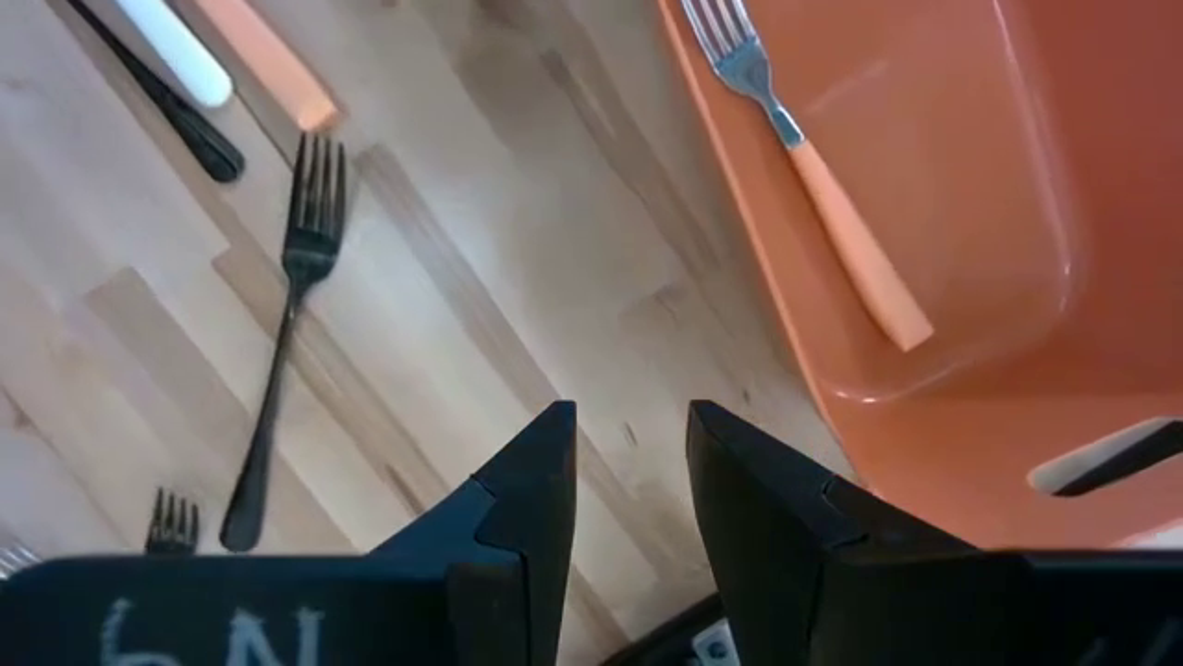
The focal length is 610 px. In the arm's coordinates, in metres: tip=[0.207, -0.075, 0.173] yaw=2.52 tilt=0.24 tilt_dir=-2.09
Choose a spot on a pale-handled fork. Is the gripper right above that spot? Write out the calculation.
Pale-handled fork: pixel (745, 82)
Where the gripper would land: (622, 325)
Gap right in the image ≈ 0.054 m
Gap up in the image ≈ 0.110 m
Image right, in the arm's axes = (cos(yaw), sin(yaw)) = (cos(2.52), sin(2.52)) = (-0.813, 0.582)
Image up, in the arm's axes = (-sin(yaw), cos(yaw)) = (-0.582, -0.813)
Move = gap right × image right + gap up × image up = 0.054 × (-0.813, 0.582) + 0.110 × (-0.582, -0.813) = (-0.108, -0.058) m
New position = tip + move = (0.207, -0.075) + (-0.108, -0.058) = (0.099, -0.133) m
Distance to move = √((-0.108)² + (-0.058)²) = 0.123 m
Lined up (within 0.02 m)? 0.123 ≥ 0.02, so no
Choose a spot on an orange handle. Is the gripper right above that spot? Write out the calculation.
Orange handle: pixel (890, 302)
Where the gripper would land: (622, 325)
Gap right in the image ≈ 0.124 m
Gap up in the image ≈ 0.012 m
Image right, in the arm's axes = (cos(yaw), sin(yaw)) = (cos(2.52), sin(2.52)) = (-0.813, 0.582)
Image up, in the arm's axes = (-sin(yaw), cos(yaw)) = (-0.582, -0.813)
Move = gap right × image right + gap up × image up = 0.124 × (-0.813, 0.582) + 0.012 × (-0.582, -0.813) = (-0.108, 0.062) m
New position = tip + move = (0.207, -0.075) + (-0.108, 0.062) = (0.099, -0.013) m
Distance to move = √((-0.108)² + 0.062²) = 0.125 m
Lined up (within 0.02 m)? 0.125 ≥ 0.02, so no
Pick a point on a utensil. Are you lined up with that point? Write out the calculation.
Utensil: pixel (318, 178)
Where the gripper would land: (622, 325)
Gap right in the image ≈ -0.140 m
Gap up in the image ≈ 0.068 m
Image right, in the arm's axes = (cos(yaw), sin(yaw)) = (cos(2.52), sin(2.52)) = (-0.813, 0.582)
Image up, in the arm's axes = (-sin(yaw), cos(yaw)) = (-0.582, -0.813)
Move = gap right × image right + gap up × image up = -0.140 × (-0.813, 0.582) + 0.068 × (-0.582, -0.813) = (0.074, -0.137) m
New position = tip + move = (0.207, -0.075) + (0.074, -0.137) = (0.281, -0.212) m
Distance to move = √(0.074² + (-0.137)²) = 0.156 m
Lined up (within 0.02 m)? 0.156 ≥ 0.02, so no
